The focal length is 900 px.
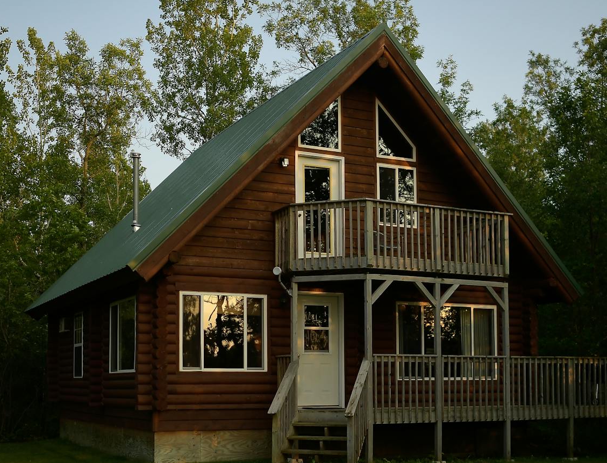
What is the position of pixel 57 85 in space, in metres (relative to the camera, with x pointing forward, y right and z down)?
(44.29, -11.91, -7.07)

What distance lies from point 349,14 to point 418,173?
73.1ft

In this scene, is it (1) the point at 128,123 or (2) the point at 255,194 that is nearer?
(2) the point at 255,194

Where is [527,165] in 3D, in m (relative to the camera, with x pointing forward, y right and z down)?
(44.91, 11.21, -3.29)

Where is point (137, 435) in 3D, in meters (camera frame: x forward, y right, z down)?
(18.67, -3.44, 4.24)

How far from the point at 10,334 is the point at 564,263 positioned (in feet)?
59.4

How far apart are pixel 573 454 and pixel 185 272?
31.2 feet

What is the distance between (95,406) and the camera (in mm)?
21557

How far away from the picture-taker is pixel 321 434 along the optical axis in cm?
1752

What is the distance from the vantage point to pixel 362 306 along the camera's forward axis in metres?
19.7

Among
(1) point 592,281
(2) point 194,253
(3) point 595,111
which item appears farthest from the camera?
(3) point 595,111

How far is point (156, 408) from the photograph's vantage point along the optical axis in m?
17.5

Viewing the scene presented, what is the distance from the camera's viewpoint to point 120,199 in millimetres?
47115

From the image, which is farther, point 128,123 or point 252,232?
point 128,123

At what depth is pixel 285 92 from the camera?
2334 centimetres

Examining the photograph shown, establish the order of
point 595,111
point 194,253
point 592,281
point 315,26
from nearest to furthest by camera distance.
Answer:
point 194,253 → point 592,281 → point 595,111 → point 315,26

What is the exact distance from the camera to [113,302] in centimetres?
2054

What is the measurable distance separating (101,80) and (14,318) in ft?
57.8

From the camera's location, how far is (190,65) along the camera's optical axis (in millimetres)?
41649

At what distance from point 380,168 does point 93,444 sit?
32.8 ft

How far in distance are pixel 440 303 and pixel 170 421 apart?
5.83 metres

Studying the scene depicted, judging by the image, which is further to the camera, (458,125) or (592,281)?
(592,281)

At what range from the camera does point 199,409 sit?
1785 centimetres
